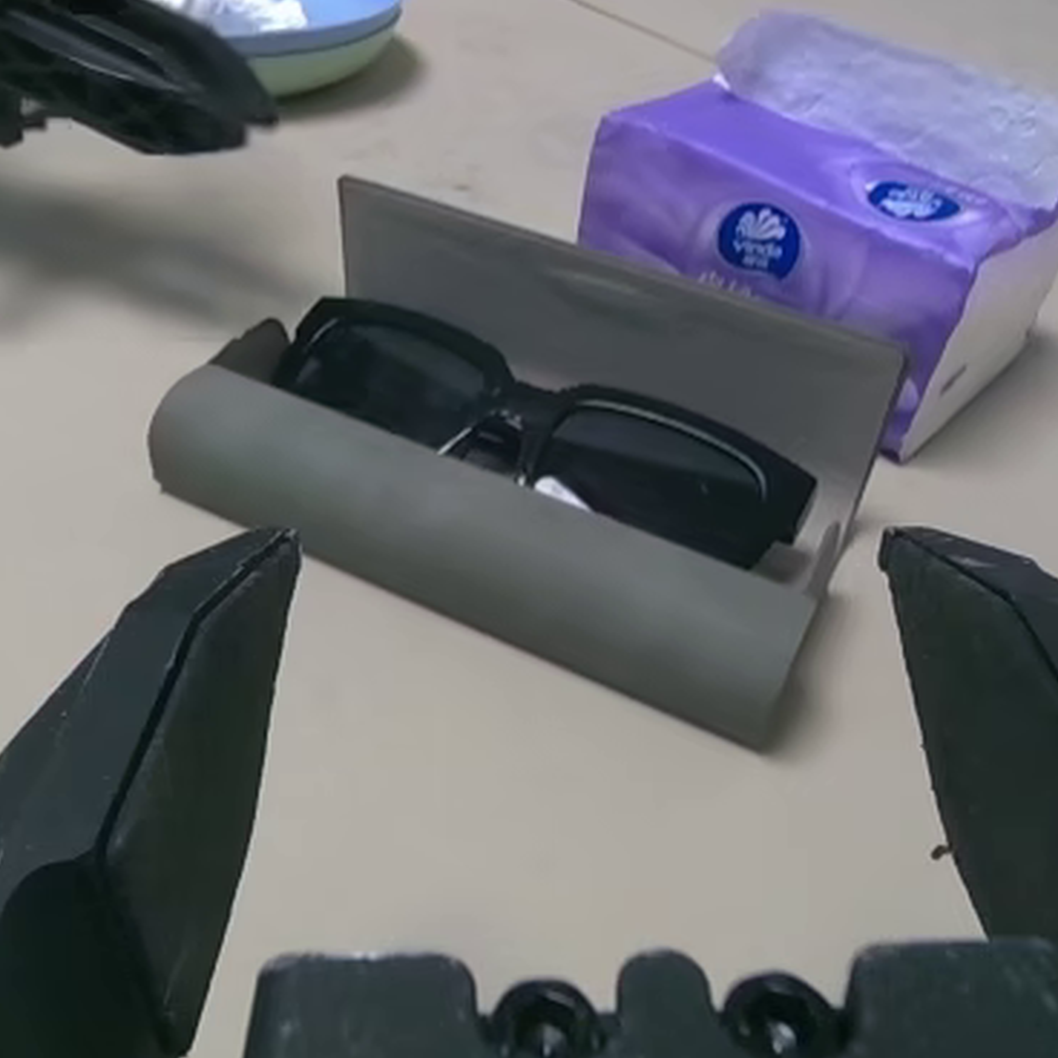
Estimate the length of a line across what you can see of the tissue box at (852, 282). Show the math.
True span ≈ 14.5 cm
Endpoints: (583, 212), (1028, 329)
Span in pixels = √((1028 - 583)² + (329 - 212)²) = 460 px
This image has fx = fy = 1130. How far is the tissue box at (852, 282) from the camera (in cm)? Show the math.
Distance = focal length · true span / span in pixels = 1130 · 14.5 / 460 = 35.6 cm
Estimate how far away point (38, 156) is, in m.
0.422
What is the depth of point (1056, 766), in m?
0.087
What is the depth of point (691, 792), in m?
0.223
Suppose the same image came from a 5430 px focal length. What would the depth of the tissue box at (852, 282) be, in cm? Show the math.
Distance = focal length · true span / span in pixels = 5430 · 14.5 / 460 = 171.2 cm
